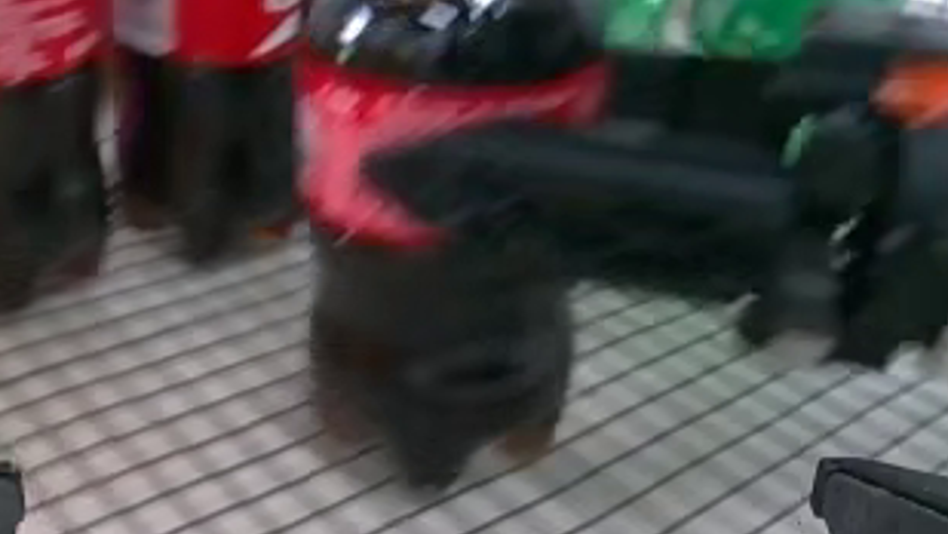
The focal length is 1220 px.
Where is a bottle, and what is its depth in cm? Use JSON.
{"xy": [455, 7], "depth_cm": 22.5}
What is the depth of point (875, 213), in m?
0.199
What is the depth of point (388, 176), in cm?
23.3
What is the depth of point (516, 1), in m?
0.223
